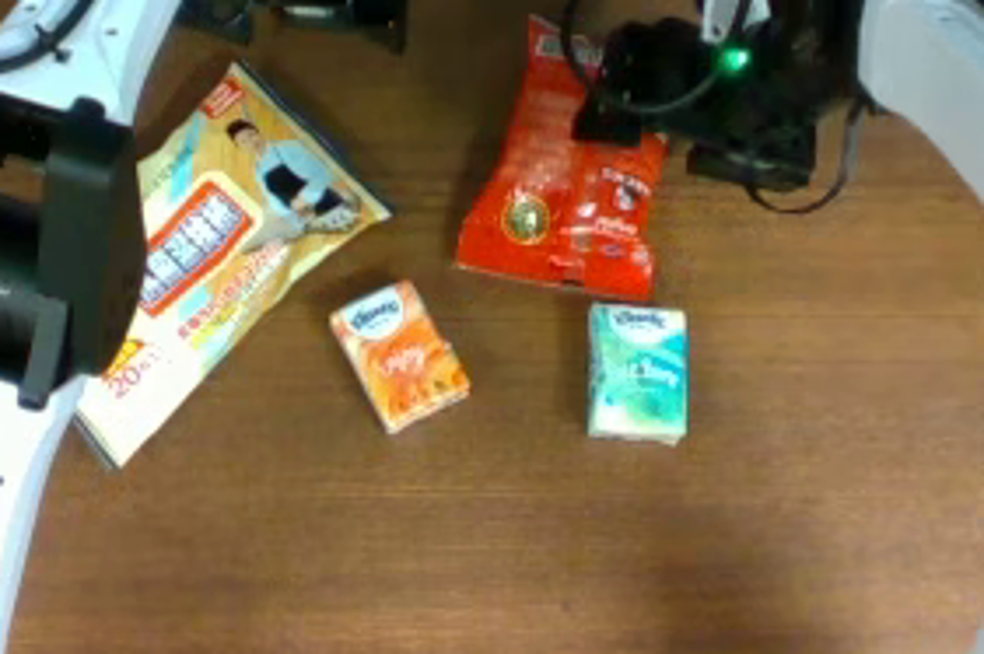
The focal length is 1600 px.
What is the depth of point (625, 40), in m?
0.84
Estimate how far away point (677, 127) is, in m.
0.81
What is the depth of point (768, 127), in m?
0.81
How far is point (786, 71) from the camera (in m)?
0.77
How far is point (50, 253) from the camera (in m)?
0.61
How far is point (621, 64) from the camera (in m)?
0.84
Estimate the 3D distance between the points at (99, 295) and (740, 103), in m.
0.36
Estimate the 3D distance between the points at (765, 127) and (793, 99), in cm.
3.0
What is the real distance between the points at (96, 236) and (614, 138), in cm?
32.9
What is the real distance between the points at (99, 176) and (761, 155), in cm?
39.2
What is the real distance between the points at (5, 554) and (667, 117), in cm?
38.5
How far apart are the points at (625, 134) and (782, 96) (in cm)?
8.8
